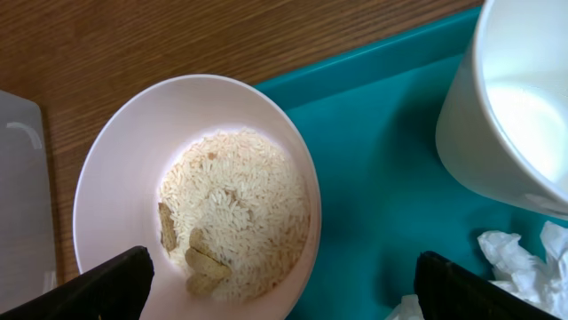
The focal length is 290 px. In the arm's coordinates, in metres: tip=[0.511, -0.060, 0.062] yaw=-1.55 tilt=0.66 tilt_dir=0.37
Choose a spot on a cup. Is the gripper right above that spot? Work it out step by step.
Cup: pixel (501, 129)
Spot straight below the gripper: (306, 245)
Gap right in the image ~ 0.056 m
Gap up in the image ~ 0.035 m
Image right, in the arm's axes = (cos(yaw), sin(yaw)) = (cos(-1.55), sin(-1.55)) = (0.021, -1.000)
Image up, in the arm's axes = (-sin(yaw), cos(yaw)) = (1.000, 0.021)
Move = gap right * image right + gap up * image up = 0.056 * (0.021, -1.000) + 0.035 * (1.000, 0.021) = (0.036, -0.055) m
New position = tip + move = (0.511, -0.060) + (0.036, -0.055) = (0.547, -0.115) m
Distance to move = sqrt(0.036**2 + (-0.055)**2) = 0.066 m
Lined up (within 0.02 m)? 0.066 >= 0.02, so no
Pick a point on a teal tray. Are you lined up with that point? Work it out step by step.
Teal tray: pixel (361, 100)
Spot straight below the gripper: (306, 245)
Gap right in the image ~ 0.028 m
Gap up in the image ~ 0.074 m
Image right, in the arm's axes = (cos(yaw), sin(yaw)) = (cos(-1.55), sin(-1.55)) = (0.021, -1.000)
Image up, in the arm's axes = (-sin(yaw), cos(yaw)) = (1.000, 0.021)
Move = gap right * image right + gap up * image up = 0.028 * (0.021, -1.000) + 0.074 * (1.000, 0.021) = (0.075, -0.026) m
New position = tip + move = (0.511, -0.060) + (0.075, -0.026) = (0.586, -0.086) m
Distance to move = sqrt(0.075**2 + (-0.026)**2) = 0.079 m
Lined up (within 0.02 m)? 0.079 >= 0.02, so no
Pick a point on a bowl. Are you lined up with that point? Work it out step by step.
Bowl: pixel (196, 105)
Spot straight below the gripper: (306, 245)
Gap right in the image ~ -0.052 m
Gap up in the image ~ 0.067 m
Image right, in the arm's axes = (cos(yaw), sin(yaw)) = (cos(-1.55), sin(-1.55)) = (0.021, -1.000)
Image up, in the arm's axes = (-sin(yaw), cos(yaw)) = (1.000, 0.021)
Move = gap right * image right + gap up * image up = -0.052 * (0.021, -1.000) + 0.067 * (1.000, 0.021) = (0.066, 0.053) m
New position = tip + move = (0.511, -0.060) + (0.066, 0.053) = (0.577, -0.007) m
Distance to move = sqrt(0.066**2 + 0.053**2) = 0.085 m
Lined up (within 0.02 m)? 0.085 >= 0.02, so no
